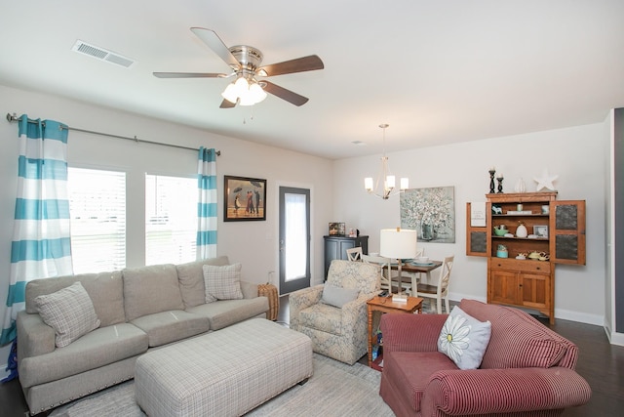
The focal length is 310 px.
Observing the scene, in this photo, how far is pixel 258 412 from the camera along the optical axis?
231cm

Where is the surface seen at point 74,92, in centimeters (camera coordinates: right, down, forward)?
(-231, -113, 301)

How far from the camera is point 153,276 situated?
346 cm

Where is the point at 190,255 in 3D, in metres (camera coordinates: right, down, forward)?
(-1.67, 0.64, 4.24)

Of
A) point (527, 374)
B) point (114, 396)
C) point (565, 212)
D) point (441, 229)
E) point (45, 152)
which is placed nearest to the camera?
point (527, 374)

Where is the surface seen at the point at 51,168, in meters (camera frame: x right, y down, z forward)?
(-2.55, -0.39, 3.02)

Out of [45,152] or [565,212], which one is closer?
[45,152]

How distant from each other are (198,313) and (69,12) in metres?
2.74

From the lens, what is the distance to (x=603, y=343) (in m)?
3.52

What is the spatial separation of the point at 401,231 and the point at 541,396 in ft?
5.00

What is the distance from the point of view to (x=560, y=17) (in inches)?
72.7

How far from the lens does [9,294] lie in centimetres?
280

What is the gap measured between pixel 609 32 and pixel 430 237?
3.79 m

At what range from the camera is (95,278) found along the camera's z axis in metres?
3.09

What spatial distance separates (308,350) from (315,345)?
58 centimetres

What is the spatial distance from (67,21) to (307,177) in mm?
4501

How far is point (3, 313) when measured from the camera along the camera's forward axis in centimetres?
282

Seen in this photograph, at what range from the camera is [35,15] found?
182cm

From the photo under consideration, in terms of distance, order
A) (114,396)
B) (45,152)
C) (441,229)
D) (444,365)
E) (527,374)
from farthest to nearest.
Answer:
(441,229)
(45,152)
(114,396)
(444,365)
(527,374)

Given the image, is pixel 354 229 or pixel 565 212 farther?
pixel 354 229

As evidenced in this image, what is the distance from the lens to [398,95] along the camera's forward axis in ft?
10.0

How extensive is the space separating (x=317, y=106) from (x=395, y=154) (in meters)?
2.92
